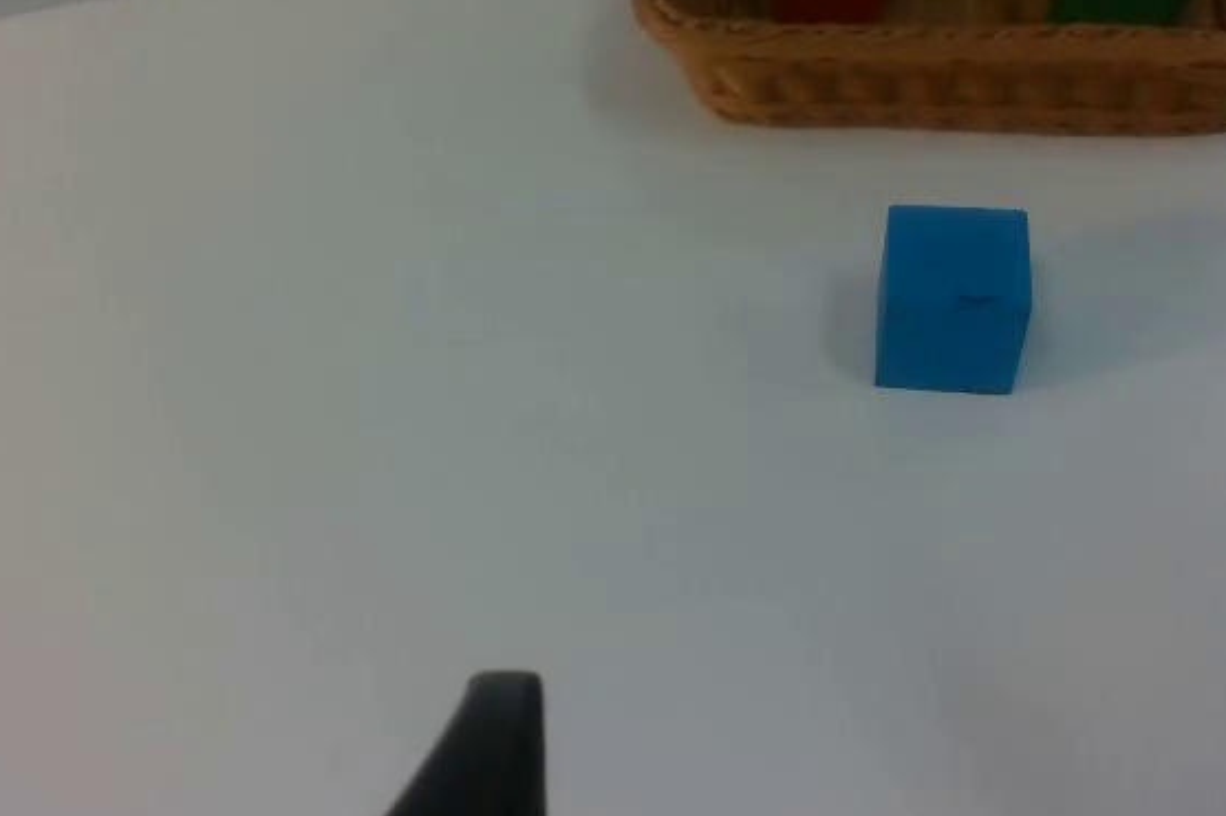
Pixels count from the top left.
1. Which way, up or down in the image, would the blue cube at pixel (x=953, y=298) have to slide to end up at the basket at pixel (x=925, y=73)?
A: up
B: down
A
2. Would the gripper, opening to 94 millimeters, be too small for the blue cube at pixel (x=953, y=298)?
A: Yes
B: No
B
